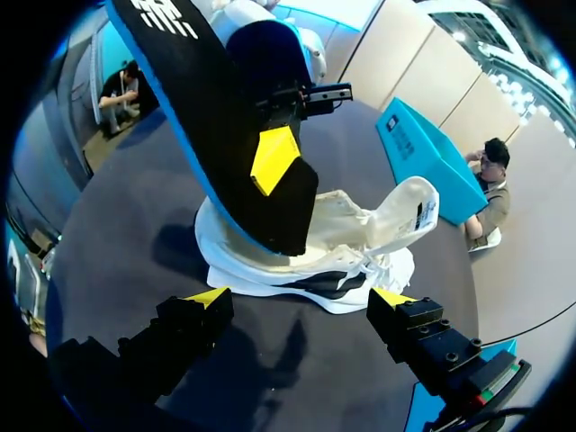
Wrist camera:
Query: Between the spot at <212, 83> and the spot at <299, 159>, which is at greater depth?
Result: The spot at <299, 159>.
Query: How far away does the spot at <403, 222> sit from the point where this was shot, in inches?
Result: Approx. 6.3 in.
Query: Compare the insole @ <208, 118> with the spot at <292, 331>: which one is closer to the camera?
Result: The insole @ <208, 118>.
Query: The spot at <319, 249> is it farther from camera than the spot at <216, 190>?
Result: Yes.
Query: the depth at the spot at <167, 295>, in inches?
Result: Approx. 6.6 in.
Query: Based on this photo, what's the distance between the spot at <403, 222> and the insole @ <208, 118>, in inches?
Result: Approx. 6.7 in.
